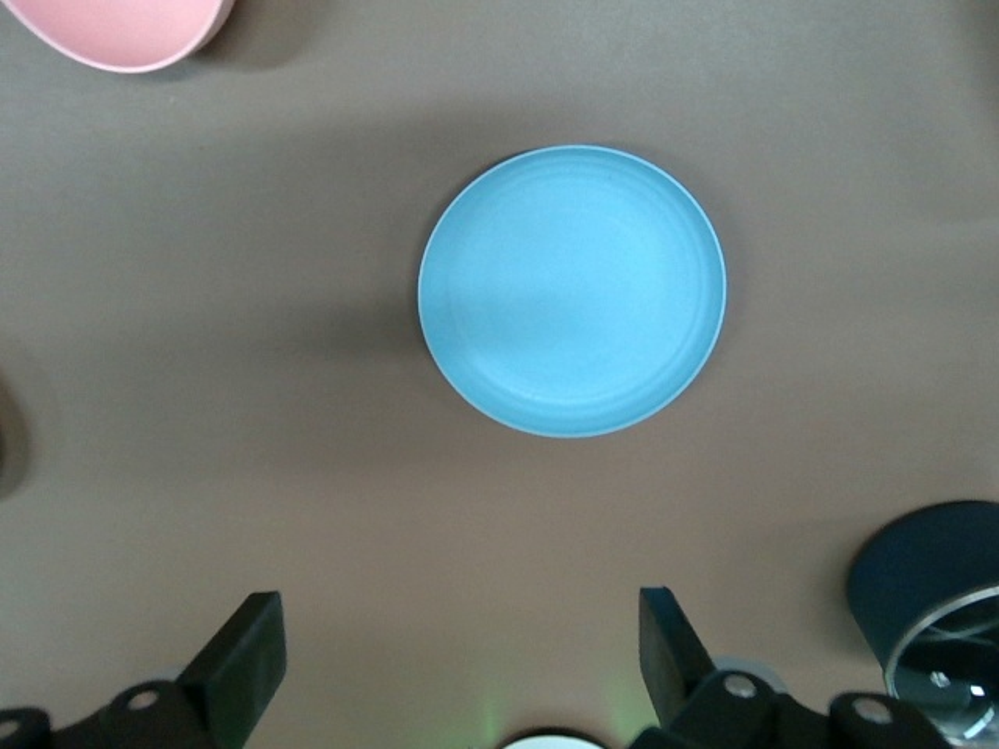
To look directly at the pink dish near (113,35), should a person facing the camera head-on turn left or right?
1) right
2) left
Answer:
1)
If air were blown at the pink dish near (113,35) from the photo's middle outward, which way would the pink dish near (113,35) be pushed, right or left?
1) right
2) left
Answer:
2)
